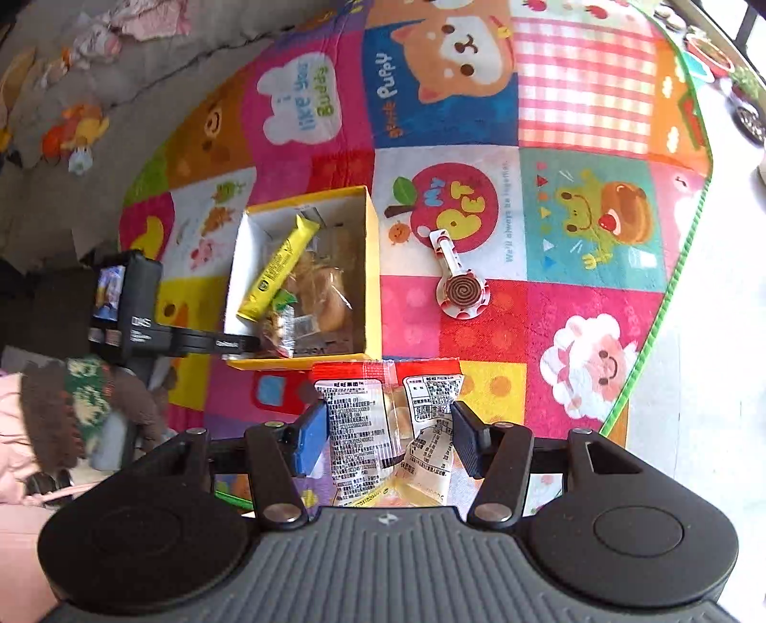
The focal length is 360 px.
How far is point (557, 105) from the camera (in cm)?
35.9
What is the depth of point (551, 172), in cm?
40.8
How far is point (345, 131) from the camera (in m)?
0.445
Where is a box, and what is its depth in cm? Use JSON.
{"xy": [264, 225], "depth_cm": 42.1}
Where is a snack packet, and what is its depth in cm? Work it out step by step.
Pixel: (286, 256)
Opposite edges: (245, 318), (308, 220)
Size in the image = √((308 - 245)² + (318 - 220)²) = 117 px
Physical size ≈ 13.5 cm
Distance = focal length · physical size / size in the image = 360 · 13.5 / 117 = 41.5 cm
